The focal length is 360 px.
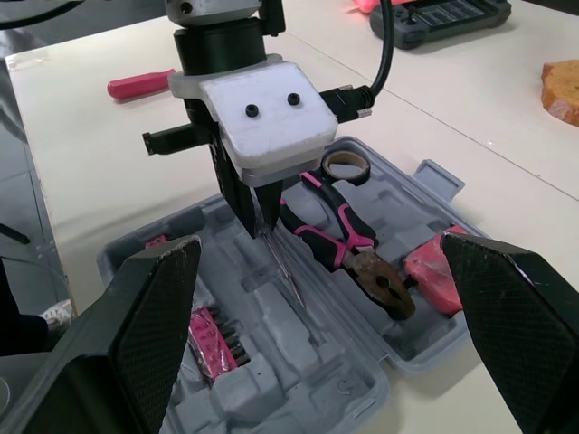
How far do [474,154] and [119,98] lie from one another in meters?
0.423

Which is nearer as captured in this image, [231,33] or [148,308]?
[148,308]

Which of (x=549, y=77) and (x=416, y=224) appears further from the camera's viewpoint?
(x=549, y=77)

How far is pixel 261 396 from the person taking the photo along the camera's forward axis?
198 millimetres

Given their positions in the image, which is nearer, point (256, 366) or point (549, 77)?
point (256, 366)

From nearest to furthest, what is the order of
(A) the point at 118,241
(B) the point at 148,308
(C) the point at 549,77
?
(B) the point at 148,308 < (A) the point at 118,241 < (C) the point at 549,77

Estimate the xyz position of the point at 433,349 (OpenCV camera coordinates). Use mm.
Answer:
(85, 78, 209)

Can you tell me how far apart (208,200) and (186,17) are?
0.527 ft

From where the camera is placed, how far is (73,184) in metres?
0.351

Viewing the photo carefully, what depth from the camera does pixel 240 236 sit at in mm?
285

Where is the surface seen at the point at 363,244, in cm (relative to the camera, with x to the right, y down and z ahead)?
(5.4, 1.9, 26.1)

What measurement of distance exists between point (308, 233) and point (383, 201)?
78 millimetres

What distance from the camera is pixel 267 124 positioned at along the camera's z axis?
0.484 feet

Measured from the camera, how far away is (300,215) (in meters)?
0.293

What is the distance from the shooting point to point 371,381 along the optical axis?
202 mm

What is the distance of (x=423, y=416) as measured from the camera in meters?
0.198

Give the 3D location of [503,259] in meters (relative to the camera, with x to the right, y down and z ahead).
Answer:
(0.045, 0.009, 0.074)

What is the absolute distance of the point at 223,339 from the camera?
22.3 centimetres

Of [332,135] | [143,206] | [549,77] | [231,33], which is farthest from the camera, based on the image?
[549,77]

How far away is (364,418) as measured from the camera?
0.613ft

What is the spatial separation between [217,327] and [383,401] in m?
0.109

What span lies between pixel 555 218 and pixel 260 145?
0.276 m

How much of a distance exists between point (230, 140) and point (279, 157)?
2.1cm
